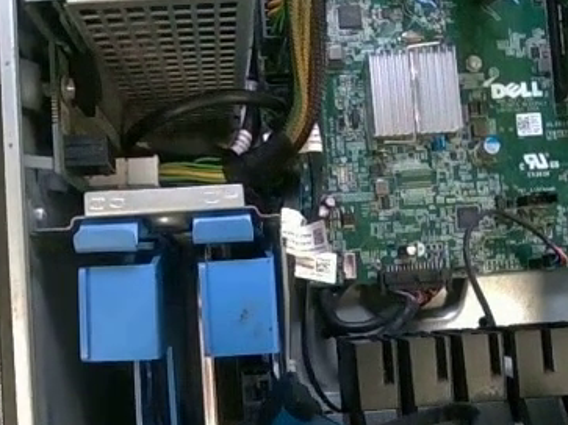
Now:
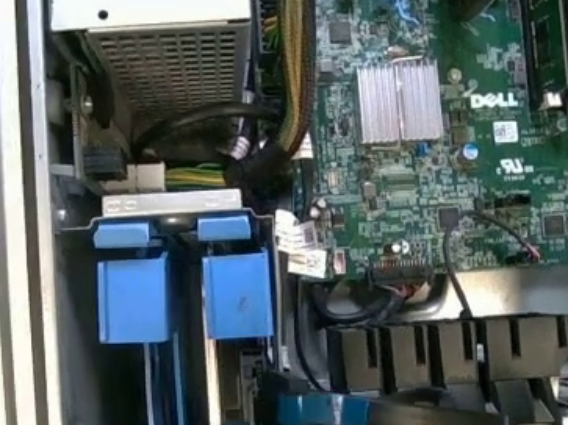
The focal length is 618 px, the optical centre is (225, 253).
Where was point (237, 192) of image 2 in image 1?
[238, 188]
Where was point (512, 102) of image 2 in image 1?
[536, 92]
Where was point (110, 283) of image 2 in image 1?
[93, 292]
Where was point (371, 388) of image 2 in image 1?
[387, 406]
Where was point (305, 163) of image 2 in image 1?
[314, 157]
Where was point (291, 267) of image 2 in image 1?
[299, 272]
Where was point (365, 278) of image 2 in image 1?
[377, 283]
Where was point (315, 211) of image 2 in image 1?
[323, 210]
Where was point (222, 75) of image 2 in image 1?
[222, 58]
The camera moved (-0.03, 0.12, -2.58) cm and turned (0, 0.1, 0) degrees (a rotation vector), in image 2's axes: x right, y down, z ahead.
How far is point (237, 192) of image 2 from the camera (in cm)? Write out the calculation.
Match in image 1: (238, 188)
Lens distortion: small
Without the rotation = (238, 188) rotated by (0, -0.1, 0) degrees = (237, 188)
Shift in y = 188 - 192 = -4 px, too small to triangulate
Depth by eye ~ 19.7 cm
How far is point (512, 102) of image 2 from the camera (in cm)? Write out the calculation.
Match in image 1: (536, 92)
Lens distortion: small
Without the rotation = (536, 92) rotated by (0, -0.1, 0) degrees = (535, 92)
Shift in x = 535 - 512 = 23 px
Pixels from centre = 535 - 225 = 310 px
Depth = (focal length * move right - pixels from centre * move ahead) / shift = (618 * (-0.03) - 310 * (-2.58)) / 23 = (-18.54 - (-799.8)) / 23 = 781.26 / 23 = 34.0 cm
